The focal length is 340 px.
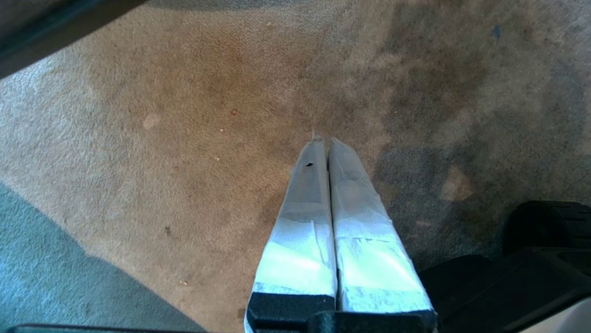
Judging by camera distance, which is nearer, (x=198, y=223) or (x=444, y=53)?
(x=444, y=53)

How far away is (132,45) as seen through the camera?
0.451m

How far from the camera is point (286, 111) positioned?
0.467m

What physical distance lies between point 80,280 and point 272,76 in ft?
1.475

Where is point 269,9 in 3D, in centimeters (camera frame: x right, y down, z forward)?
(-3.4, -20.3, 43.6)

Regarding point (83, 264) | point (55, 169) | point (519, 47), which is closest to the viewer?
point (519, 47)

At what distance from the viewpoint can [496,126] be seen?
46.4cm

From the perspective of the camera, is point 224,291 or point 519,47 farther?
point 224,291

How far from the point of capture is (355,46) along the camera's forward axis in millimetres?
444

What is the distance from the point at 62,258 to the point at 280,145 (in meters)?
0.398

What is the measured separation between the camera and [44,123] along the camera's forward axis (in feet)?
1.577

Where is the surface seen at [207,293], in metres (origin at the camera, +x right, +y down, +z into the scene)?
(-0.141, 0.205, 0.540)

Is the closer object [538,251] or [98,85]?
[538,251]

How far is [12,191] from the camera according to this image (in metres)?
0.508

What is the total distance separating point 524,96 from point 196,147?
1.496 ft

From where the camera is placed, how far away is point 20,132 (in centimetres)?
48.5

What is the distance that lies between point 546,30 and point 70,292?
0.798m

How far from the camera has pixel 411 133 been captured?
1.542 ft

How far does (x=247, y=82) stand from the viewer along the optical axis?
1.506 ft

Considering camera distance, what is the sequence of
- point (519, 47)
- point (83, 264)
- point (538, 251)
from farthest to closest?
1. point (83, 264)
2. point (519, 47)
3. point (538, 251)

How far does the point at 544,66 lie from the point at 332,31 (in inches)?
11.15

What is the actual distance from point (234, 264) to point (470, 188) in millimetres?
372

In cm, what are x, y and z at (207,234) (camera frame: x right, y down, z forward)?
(-13.5, 10.5, 51.5)
